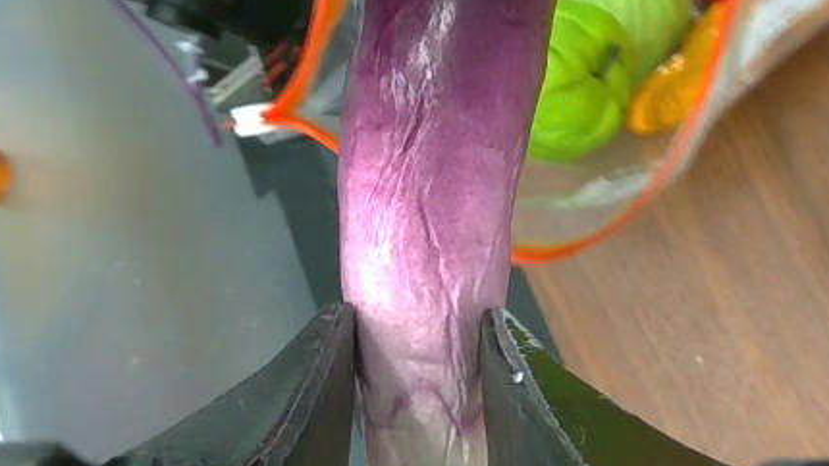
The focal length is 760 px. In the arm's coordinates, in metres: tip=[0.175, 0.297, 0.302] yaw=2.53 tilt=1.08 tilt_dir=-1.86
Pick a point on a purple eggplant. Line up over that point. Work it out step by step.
Purple eggplant: pixel (440, 58)
Spot straight below the gripper: (418, 312)
Error right in the image ~ 0.009 m
Error up in the image ~ 0.048 m
Image right, in the arm's axes = (cos(yaw), sin(yaw)) = (cos(2.53), sin(2.53)) = (-0.819, 0.574)
Image up, in the arm's axes = (-sin(yaw), cos(yaw)) = (-0.574, -0.819)
Move = error right * image right + error up * image up = 0.009 * (-0.819, 0.574) + 0.048 * (-0.574, -0.819) = (-0.035, -0.034) m
Goal = tip + move = (0.175, 0.297) + (-0.035, -0.034) = (0.140, 0.263) m
Length of the move = sqrt((-0.035)**2 + (-0.034)**2) = 0.049 m
Lined up already (within 0.02 m)? 0.049 >= 0.02, so no
